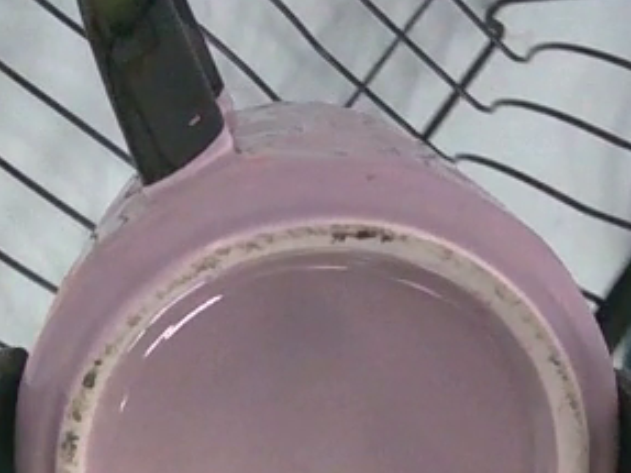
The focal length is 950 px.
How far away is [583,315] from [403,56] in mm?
290

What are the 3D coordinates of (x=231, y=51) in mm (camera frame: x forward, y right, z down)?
(368, -32, -71)

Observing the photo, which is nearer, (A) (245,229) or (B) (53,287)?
(A) (245,229)

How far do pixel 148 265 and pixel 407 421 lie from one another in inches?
1.57

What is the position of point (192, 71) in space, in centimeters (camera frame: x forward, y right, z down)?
(12.5, -1.6, -2.2)

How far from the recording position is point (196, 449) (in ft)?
0.403

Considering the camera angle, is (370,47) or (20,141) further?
(370,47)

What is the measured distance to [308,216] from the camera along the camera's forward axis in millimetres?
113

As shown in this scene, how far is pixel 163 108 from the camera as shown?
0.125 meters

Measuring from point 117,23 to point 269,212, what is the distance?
0.114ft

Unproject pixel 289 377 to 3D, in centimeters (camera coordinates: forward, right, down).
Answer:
(12.2, -0.3, 1.8)

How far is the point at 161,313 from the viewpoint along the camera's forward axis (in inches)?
4.53

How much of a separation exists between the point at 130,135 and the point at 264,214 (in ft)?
0.081

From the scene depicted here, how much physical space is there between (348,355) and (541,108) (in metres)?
0.336

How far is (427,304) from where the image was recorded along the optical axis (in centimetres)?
12.1

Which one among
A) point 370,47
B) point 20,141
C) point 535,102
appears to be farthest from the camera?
point 535,102

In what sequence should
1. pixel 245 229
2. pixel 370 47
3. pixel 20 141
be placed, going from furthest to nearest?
pixel 370 47 → pixel 20 141 → pixel 245 229

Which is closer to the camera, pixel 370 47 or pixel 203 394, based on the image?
pixel 203 394

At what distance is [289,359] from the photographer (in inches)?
4.79

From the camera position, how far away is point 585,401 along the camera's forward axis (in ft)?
0.401

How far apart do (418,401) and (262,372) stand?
0.021m

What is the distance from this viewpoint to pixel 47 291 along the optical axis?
14.27 inches

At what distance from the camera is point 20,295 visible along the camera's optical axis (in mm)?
359
